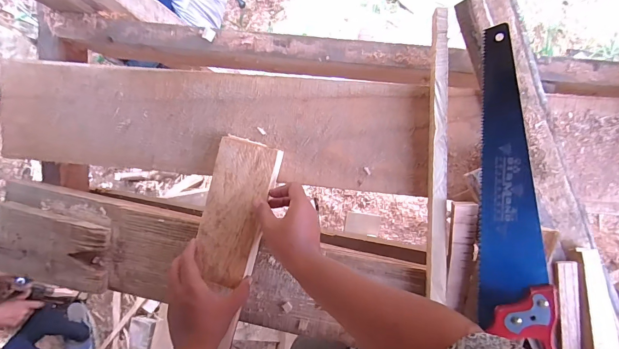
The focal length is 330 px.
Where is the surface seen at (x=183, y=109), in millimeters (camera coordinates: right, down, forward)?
(-207, -108, 570)

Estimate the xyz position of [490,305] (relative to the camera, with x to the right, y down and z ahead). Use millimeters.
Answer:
(244, 177, 420)

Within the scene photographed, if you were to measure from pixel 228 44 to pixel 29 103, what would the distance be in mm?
357

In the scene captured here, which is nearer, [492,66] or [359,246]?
[492,66]

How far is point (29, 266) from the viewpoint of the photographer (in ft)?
1.98

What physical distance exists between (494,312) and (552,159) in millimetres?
231

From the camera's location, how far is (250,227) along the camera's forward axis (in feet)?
1.69

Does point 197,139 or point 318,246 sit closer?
point 318,246

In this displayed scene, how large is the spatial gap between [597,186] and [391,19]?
1.60 metres

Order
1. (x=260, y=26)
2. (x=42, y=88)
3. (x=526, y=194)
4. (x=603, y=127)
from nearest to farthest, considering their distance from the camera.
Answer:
(x=526, y=194), (x=603, y=127), (x=42, y=88), (x=260, y=26)

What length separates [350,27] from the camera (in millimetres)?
1812

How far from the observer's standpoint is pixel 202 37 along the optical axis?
57.9 cm

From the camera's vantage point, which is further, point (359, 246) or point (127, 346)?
point (127, 346)

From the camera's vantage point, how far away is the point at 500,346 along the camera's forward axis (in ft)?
0.89

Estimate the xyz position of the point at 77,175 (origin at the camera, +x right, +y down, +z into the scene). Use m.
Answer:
(-0.453, 0.003, 0.683)

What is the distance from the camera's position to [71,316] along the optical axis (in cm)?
137.9

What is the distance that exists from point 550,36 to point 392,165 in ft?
5.78

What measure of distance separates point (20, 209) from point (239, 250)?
1.299ft

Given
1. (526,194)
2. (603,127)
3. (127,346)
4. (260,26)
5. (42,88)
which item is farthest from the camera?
(260,26)

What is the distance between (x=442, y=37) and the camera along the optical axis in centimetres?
45.0

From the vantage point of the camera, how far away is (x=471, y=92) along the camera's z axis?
19.29 inches

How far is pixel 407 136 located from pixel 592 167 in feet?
0.90

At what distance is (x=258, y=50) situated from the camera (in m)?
0.57
